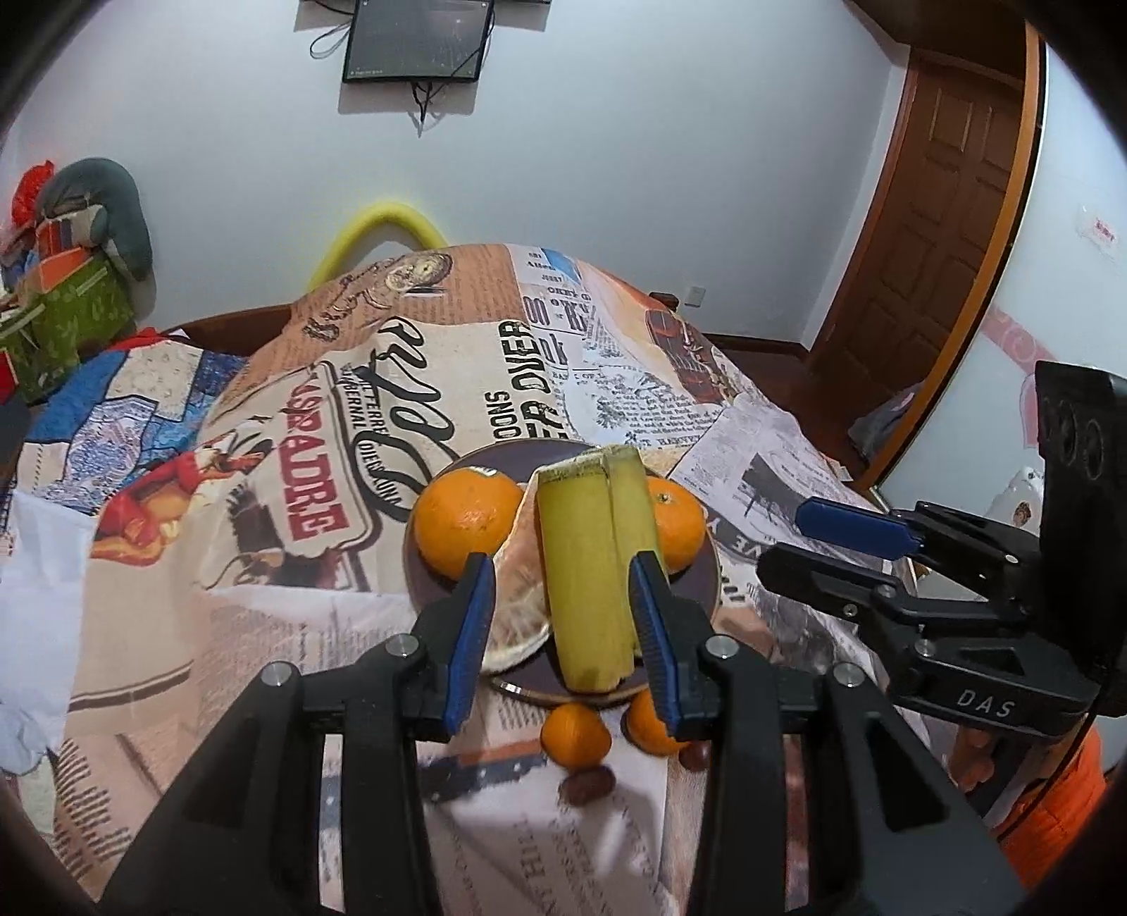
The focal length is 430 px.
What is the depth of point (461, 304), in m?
0.49
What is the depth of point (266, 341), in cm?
67.3
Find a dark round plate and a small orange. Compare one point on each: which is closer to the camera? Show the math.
Dark round plate: at (537, 682), depth ≈ 19.1 cm
Small orange: at (467, 510), depth ≈ 21.4 cm
Comparison: 19.1 < 21.4
Answer: dark round plate
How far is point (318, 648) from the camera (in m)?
0.18
